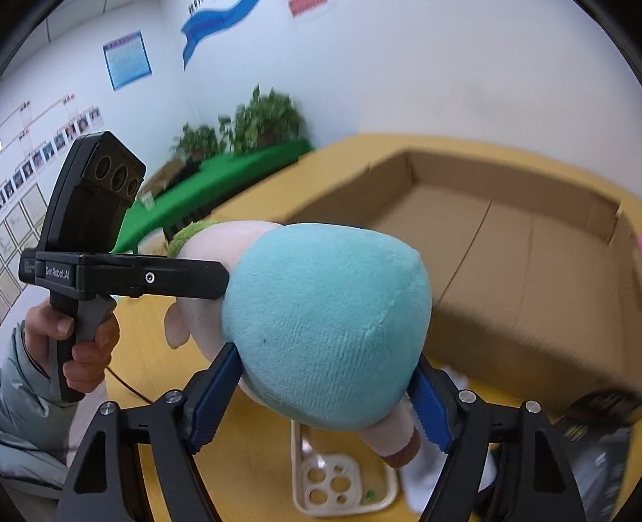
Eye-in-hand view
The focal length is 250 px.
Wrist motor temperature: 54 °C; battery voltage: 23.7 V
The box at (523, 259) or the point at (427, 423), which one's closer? The point at (427, 423) is closest.
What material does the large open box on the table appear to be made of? Brown cardboard
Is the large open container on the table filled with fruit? No, there is no fruit visible in it.
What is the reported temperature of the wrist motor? The wrist motor temperature is reported as 54 °C.
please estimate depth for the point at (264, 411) Depth: 194mm.
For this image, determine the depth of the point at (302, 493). That's 128mm.
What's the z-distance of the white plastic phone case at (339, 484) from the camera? Roughly 130mm.
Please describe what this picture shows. A gripper holds a plush toy above a yellow table with an open box on it, while a person's hand grasps a black handheld device at the left and potted plants stand in the background.
